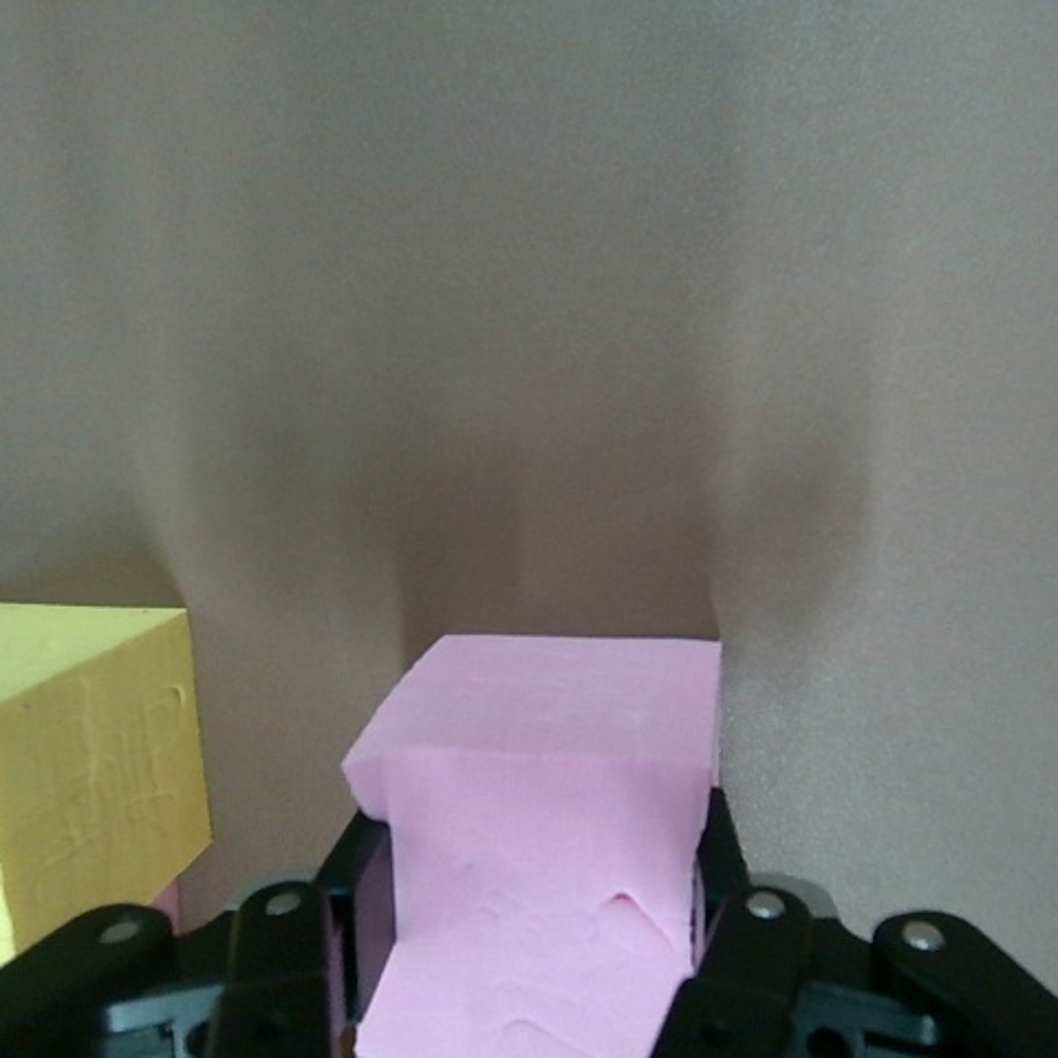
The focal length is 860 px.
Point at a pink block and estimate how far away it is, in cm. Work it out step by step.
Location: (536, 772)
Opposite edges: (395, 847), (695, 847)
Size in the image = 695 - 395 = 300 px
Real size ≈ 4.7 cm
Depth = focal length × real size / size in the image = 860 × 4.7 / 300 = 13.5 cm
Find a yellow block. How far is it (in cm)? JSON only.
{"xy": [47, 783], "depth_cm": 15.4}
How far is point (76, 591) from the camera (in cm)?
19.8
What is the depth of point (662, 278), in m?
0.170
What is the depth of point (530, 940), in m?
0.136
